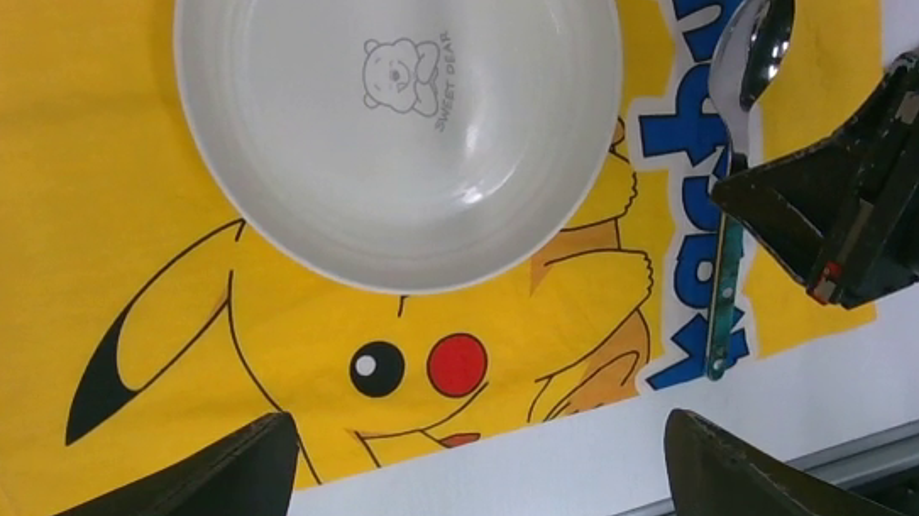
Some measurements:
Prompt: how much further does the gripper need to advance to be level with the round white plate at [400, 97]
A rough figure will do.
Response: roughly 21 centimeters

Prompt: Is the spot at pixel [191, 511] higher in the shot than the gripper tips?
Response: no

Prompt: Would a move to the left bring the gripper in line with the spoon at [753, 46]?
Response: no

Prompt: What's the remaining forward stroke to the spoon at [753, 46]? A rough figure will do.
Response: roughly 22 centimeters

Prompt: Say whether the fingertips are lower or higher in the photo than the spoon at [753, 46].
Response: lower

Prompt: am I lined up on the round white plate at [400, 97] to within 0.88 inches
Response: no

